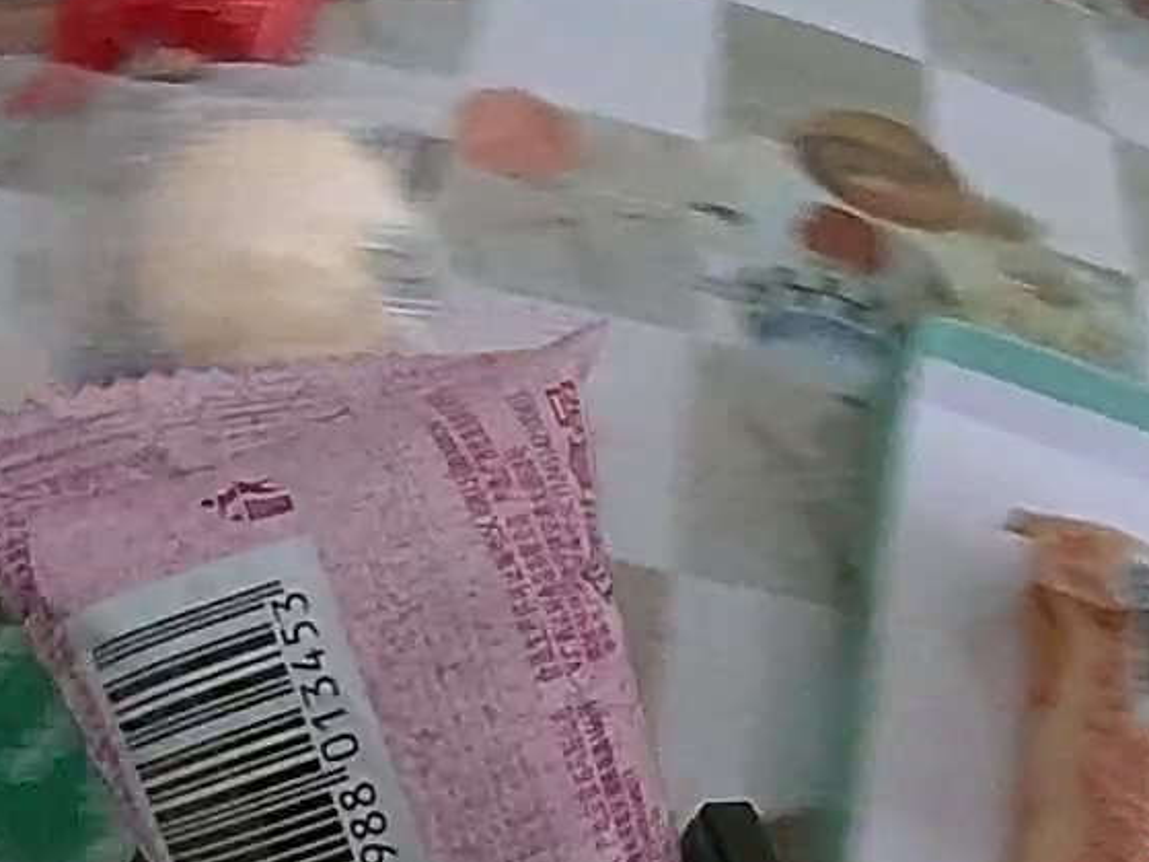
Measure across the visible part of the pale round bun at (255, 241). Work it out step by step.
Physical span: about 4.9 cm
Opposite edges: (134, 241), (373, 241)
Span in the image = 373 - 134 = 239 px
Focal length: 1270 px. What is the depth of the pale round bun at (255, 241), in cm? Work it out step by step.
Depth = focal length * physical span / span in the image = 1270 * 4.9 / 239 = 26.0 cm
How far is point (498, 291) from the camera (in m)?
0.292
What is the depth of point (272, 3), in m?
0.264
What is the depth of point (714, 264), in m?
0.304
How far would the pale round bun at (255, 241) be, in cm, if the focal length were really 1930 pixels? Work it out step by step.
Depth = focal length * physical span / span in the image = 1930 * 4.9 / 239 = 39.6 cm
